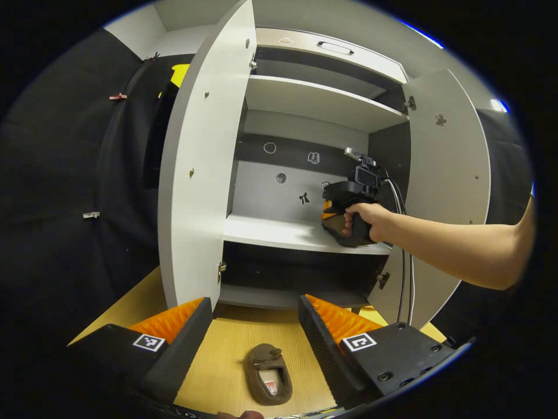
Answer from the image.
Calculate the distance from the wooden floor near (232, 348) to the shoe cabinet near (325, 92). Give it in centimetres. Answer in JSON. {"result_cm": 80.1}
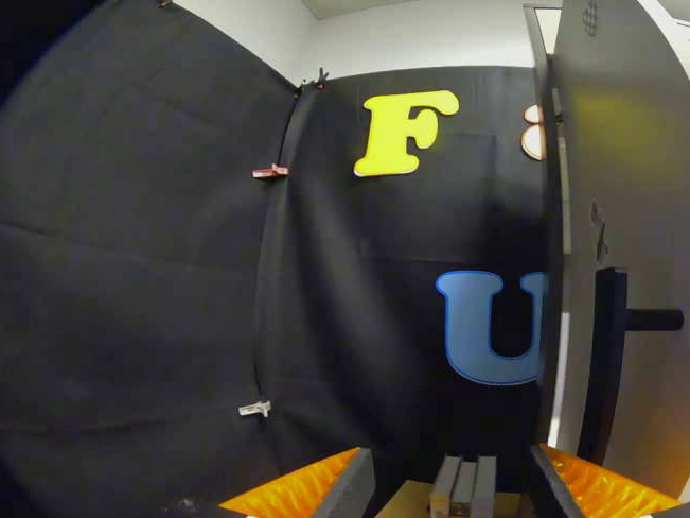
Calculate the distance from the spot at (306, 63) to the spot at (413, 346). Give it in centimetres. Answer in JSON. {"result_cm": 122.6}
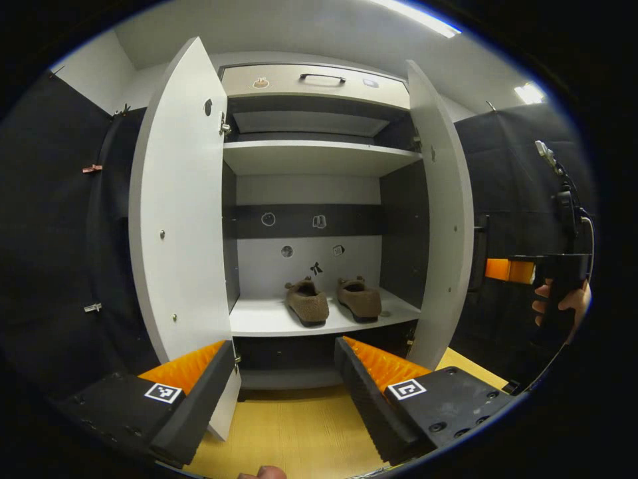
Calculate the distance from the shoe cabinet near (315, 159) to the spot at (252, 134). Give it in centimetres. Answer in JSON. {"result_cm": 29.4}
